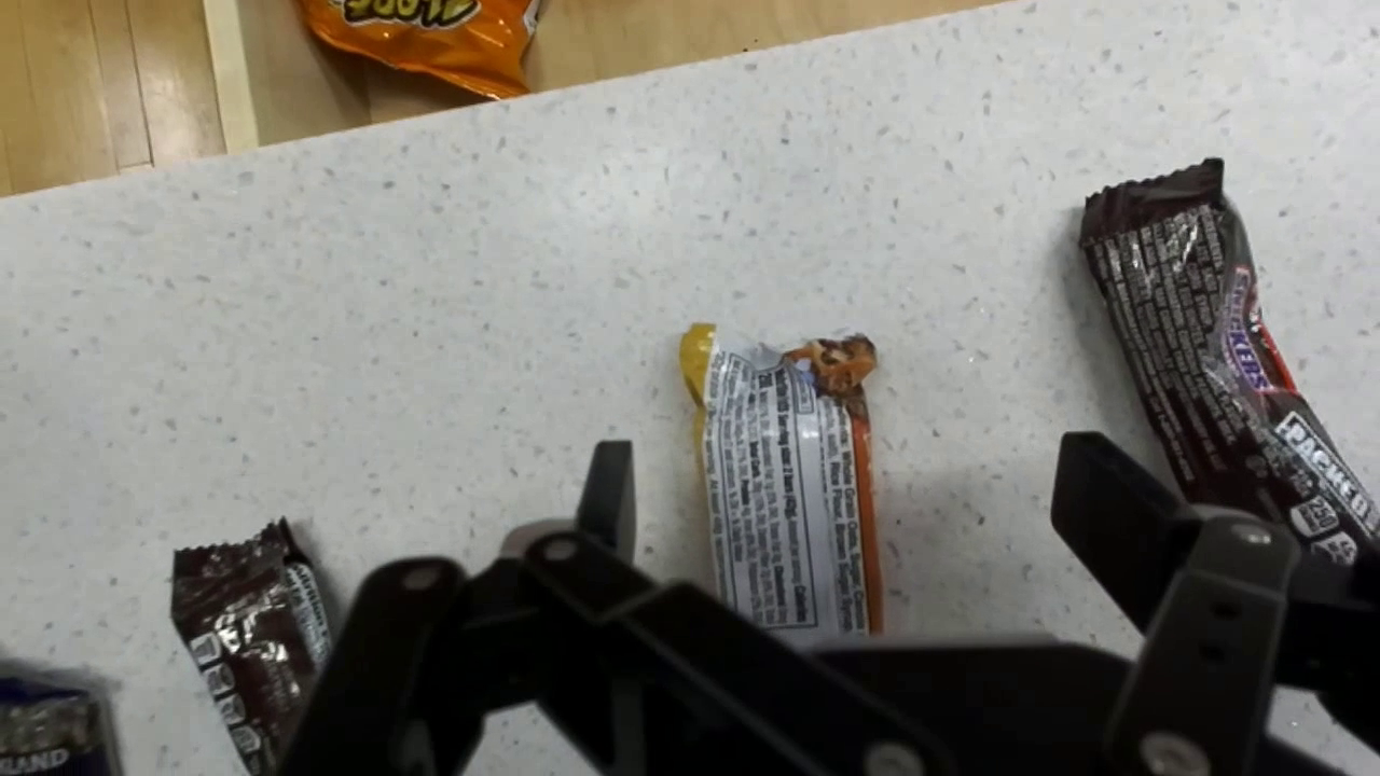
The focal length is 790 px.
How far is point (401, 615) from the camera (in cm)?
10.1
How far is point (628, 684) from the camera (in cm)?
9.6
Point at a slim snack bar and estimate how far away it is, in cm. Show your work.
Location: (783, 432)
Edge pixels: (705, 485), (870, 481)
Size in the image = √((870 - 705)² + (485 - 481)²) = 165 px
True size ≈ 4.2 cm
Distance from the camera = focal length × true size / size in the image = 790 × 4.2 / 165 = 20.1 cm
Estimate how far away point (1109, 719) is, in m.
0.075
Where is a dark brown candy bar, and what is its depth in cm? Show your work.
Location: (1167, 249)
Edge pixels: (1136, 181), (1295, 534)
Size in the image = √((1295 - 1136)² + (534 - 181)²) = 387 px
True size ≈ 8.5 cm
Distance from the camera = focal length × true size / size in the image = 790 × 8.5 / 387 = 17.4 cm
